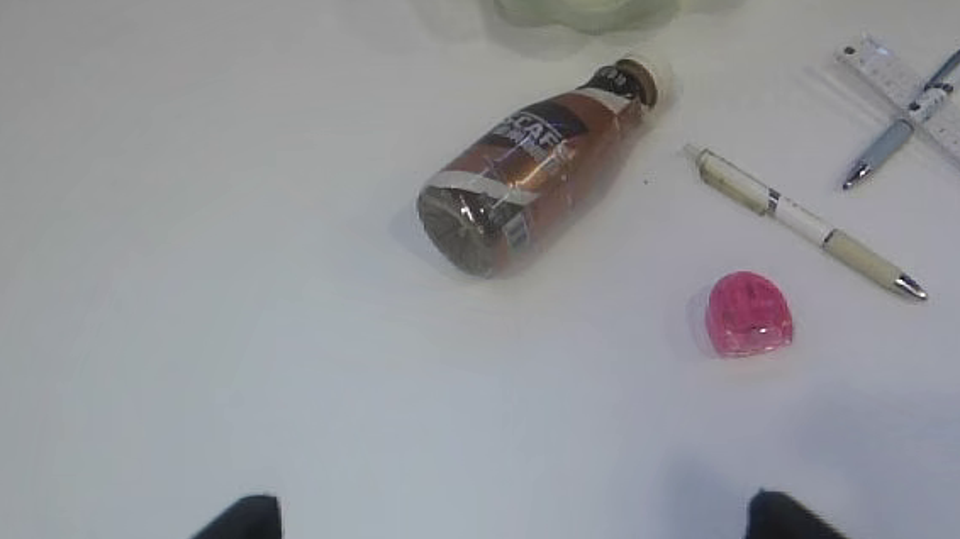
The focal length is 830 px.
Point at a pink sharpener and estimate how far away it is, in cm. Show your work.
Location: (748, 311)
Opposite edges: (740, 271), (754, 354)
Span in the image = sqrt((754 - 740)**2 + (354 - 271)**2) = 84 px
True span ~ 4.3 cm
Distance = focal length * true span / span in the image = 830 * 4.3 / 84 = 42.5 cm
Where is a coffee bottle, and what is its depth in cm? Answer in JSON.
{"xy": [528, 161], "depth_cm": 41.4}
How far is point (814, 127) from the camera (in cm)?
48.0
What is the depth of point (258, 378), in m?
0.431
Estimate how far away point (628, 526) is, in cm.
37.6
